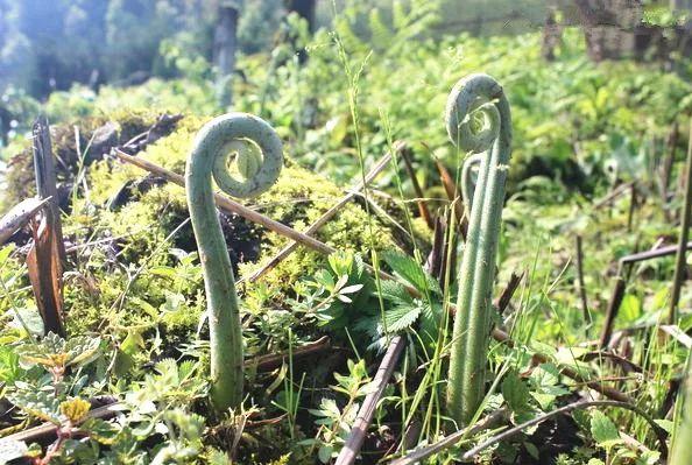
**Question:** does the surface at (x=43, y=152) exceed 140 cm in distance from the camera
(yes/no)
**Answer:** no

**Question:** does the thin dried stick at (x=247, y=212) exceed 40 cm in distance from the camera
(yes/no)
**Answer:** yes

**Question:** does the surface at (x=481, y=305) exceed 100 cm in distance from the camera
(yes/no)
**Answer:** no

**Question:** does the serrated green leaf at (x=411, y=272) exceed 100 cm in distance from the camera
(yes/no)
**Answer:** no

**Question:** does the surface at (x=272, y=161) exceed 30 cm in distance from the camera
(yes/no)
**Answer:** yes

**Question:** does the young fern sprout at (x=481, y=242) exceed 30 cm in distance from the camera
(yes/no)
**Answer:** yes

